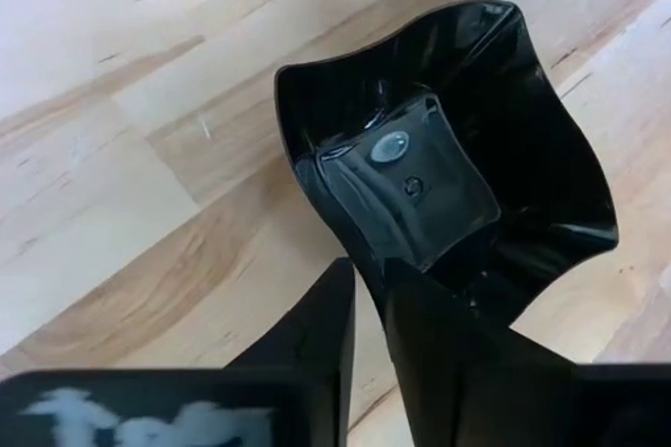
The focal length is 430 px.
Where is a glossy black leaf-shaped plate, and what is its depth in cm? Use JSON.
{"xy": [449, 171], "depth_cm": 14.4}
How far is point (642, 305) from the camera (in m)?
0.174
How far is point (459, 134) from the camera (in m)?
0.146
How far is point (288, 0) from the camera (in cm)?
14.7
